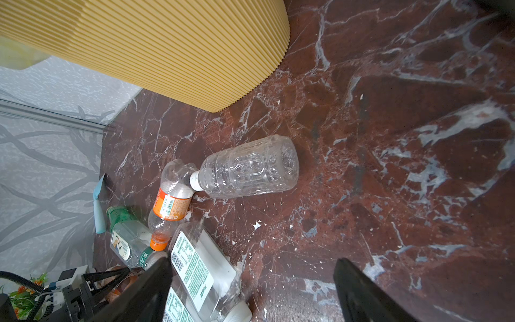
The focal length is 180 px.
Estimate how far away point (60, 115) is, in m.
0.67
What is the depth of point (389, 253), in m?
0.17
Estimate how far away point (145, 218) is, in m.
0.44
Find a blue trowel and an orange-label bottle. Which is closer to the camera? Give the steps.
Blue trowel: at (97, 209), depth ≈ 58.6 cm
Orange-label bottle: at (170, 207), depth ≈ 30.2 cm
Depths: 30.2 < 58.6
Closer: orange-label bottle
